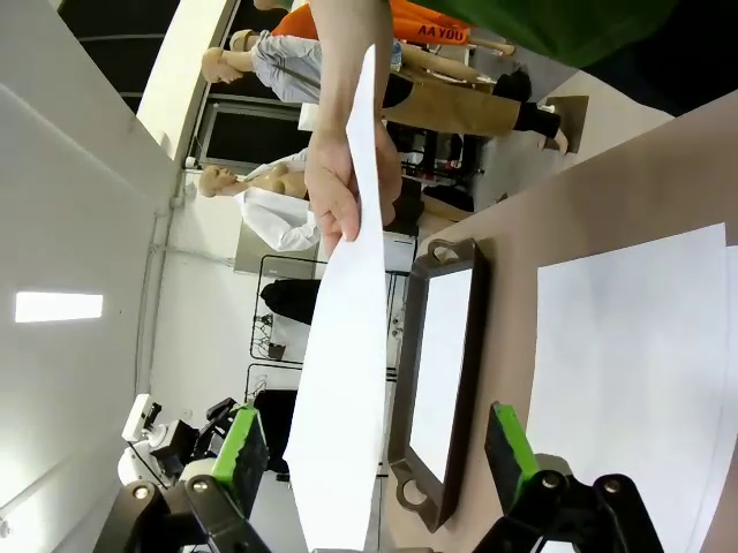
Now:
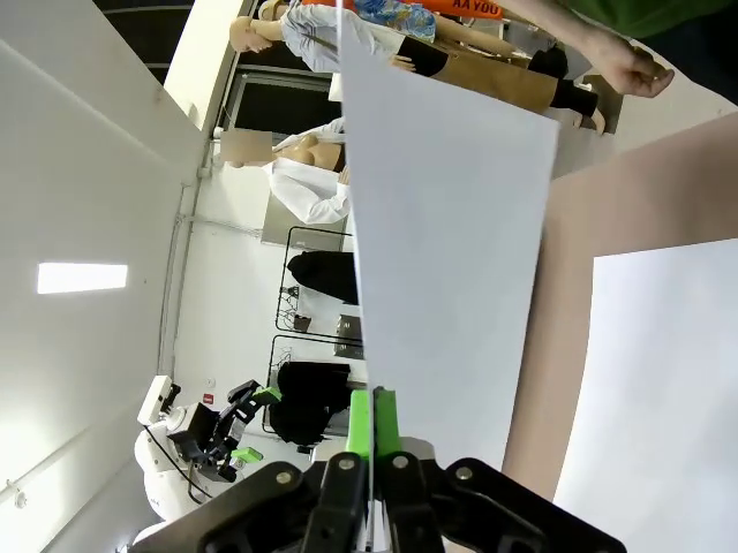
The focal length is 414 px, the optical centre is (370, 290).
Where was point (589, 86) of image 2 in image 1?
[552, 108]
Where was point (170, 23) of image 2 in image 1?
[143, 51]
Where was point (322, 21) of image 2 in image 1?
[291, 52]
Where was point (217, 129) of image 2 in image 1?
[189, 159]
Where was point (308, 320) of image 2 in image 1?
[282, 348]
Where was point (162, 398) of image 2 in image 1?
[144, 415]
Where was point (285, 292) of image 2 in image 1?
[259, 320]
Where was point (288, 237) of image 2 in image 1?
[261, 266]
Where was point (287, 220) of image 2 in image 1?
[259, 249]
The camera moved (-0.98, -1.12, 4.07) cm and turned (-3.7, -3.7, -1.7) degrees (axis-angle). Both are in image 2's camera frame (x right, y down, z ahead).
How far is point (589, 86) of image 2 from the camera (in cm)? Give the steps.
Same point in image 1: (552, 108)
Lens distortion: too large to triangulate
Estimated depth ~ 162.1 cm
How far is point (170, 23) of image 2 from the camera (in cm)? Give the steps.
Same point in image 1: (143, 51)
Lens distortion: too large to triangulate
Estimated depth ~ 395.5 cm
